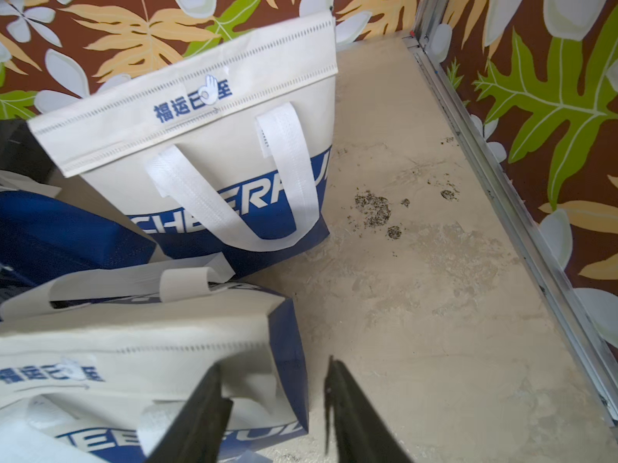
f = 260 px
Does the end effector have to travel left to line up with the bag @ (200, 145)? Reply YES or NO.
YES
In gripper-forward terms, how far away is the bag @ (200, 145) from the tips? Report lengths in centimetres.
13.0 cm
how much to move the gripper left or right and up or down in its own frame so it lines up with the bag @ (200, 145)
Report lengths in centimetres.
left by 5.5 cm, up by 5.5 cm
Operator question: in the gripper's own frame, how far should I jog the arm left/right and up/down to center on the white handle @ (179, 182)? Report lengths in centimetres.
left by 6.7 cm, up by 3.5 cm
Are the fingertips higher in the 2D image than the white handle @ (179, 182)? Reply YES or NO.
NO
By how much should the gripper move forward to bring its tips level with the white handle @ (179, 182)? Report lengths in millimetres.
112 mm
